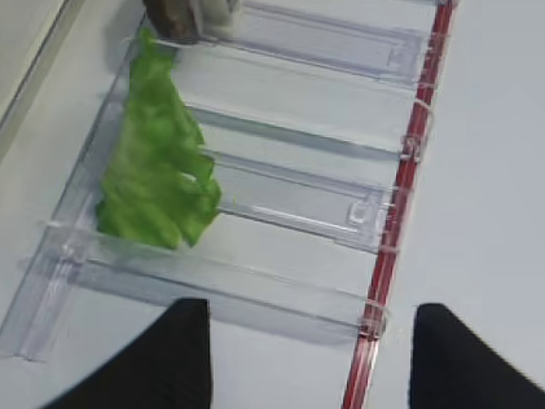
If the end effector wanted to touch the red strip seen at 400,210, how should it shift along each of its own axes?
right: 1.9in; down: 2.6in; forward: 8.9in
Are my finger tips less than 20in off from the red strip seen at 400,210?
yep
